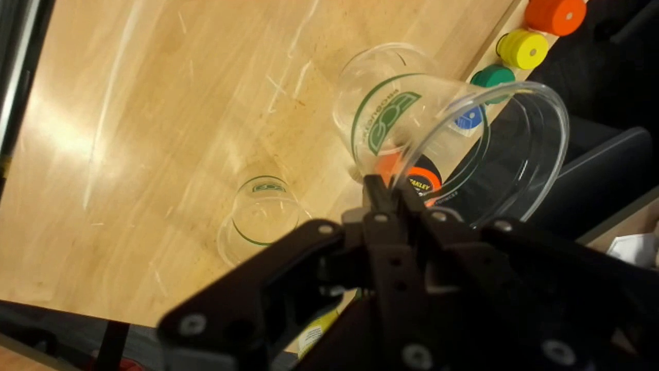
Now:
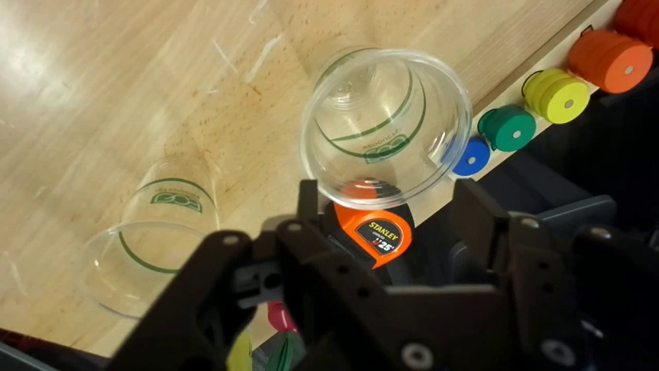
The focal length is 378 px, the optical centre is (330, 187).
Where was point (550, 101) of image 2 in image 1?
[517, 54]
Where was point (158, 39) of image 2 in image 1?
[231, 85]
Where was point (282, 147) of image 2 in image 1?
[328, 139]
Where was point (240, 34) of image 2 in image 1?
[283, 67]
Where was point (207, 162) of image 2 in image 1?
[277, 163]
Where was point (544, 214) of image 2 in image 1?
[576, 160]
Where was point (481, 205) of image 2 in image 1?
on the gripper
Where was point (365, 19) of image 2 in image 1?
[365, 33]
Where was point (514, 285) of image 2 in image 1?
on the gripper
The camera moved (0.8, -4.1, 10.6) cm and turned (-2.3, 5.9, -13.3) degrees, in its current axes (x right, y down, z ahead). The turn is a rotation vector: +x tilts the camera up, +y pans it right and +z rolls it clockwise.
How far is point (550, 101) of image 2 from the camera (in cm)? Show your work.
Match in image 1: (517, 54)
Lens distortion: small
Corrected for the turn = (517, 54) rotated by (2.3, -5.9, 13.3) degrees = (499, 84)
Parallax in x = 499 - 550 = -51 px
Pixels from centre = 499 - 330 = 169 px
Depth = (focal length · move right - pixels from centre · move ahead) / parallax = (378 · 0.8 - 169 · 10.6) / (-51) = (302.4 - 1791.4) / (-51) = -1489 / (-51) = 29.2 cm
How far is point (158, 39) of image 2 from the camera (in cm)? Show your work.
Match in image 1: (231, 85)
Lens distortion: small
Corrected for the turn = (231, 85) rotated by (2.3, -5.9, 13.3) degrees = (216, 40)
Parallax in x = 216 - 158 = 58 px
Pixels from centre = 216 - 330 = -114 px
Depth = (focal length · move right - pixels from centre · move ahead) / parallax = (378 · 0.8 - (-114) · 10.6) / 58 = (302.4 - (-1208.4)) / 58 = 1510.8 / 58 = 26.0 cm
